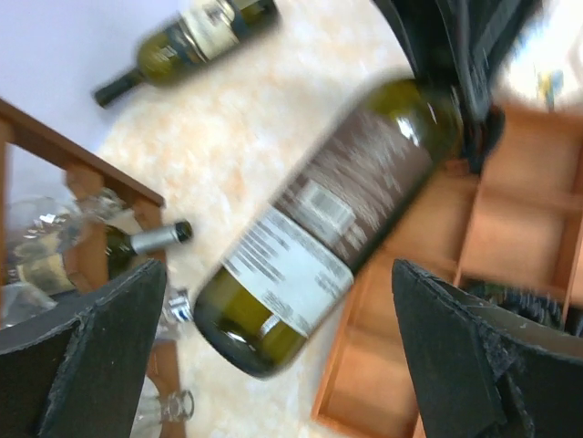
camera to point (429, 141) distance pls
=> 23.6 cm
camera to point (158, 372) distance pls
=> 42.2 cm
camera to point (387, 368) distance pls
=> 39.3 cm
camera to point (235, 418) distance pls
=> 42.2 cm
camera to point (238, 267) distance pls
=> 22.8 cm
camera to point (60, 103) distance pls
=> 54.4 cm
